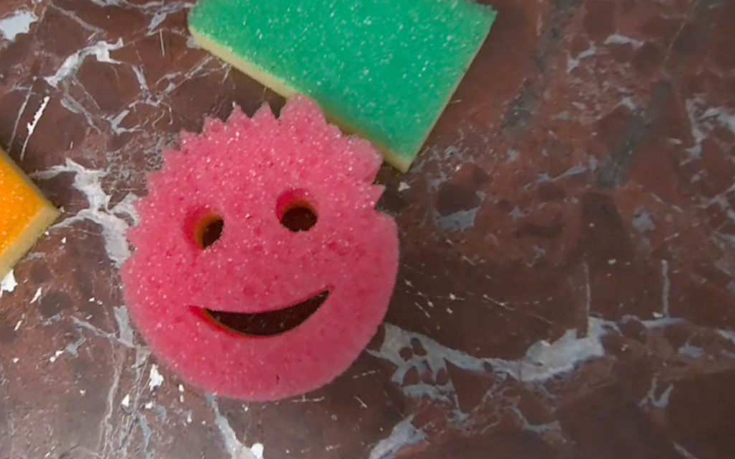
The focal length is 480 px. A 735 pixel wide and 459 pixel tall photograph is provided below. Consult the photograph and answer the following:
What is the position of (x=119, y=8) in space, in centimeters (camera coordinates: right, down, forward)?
(-12.5, -10.5, 22.0)

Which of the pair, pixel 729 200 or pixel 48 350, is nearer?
pixel 48 350

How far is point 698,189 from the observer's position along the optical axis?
0.759 feet

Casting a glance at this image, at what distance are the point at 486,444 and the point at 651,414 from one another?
61 mm

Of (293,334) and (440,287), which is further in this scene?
(440,287)

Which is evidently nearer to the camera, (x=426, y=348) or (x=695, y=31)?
(x=426, y=348)

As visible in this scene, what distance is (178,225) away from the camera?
172 mm

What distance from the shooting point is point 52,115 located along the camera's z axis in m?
0.21

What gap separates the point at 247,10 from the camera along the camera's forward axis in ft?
0.67

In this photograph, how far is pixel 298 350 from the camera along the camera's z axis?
0.552 ft

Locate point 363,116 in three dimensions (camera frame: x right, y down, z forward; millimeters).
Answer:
(-4, -44, 202)

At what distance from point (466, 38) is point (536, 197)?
6.8 cm

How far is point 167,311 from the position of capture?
0.17 metres

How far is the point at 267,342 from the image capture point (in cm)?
16.7

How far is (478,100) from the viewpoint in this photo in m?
0.23

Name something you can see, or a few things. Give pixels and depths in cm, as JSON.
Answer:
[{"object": "pink smiley", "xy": [255, 256], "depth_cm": 17.3}]

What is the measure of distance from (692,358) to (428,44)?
0.494ft

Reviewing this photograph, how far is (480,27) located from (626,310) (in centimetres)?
11.9
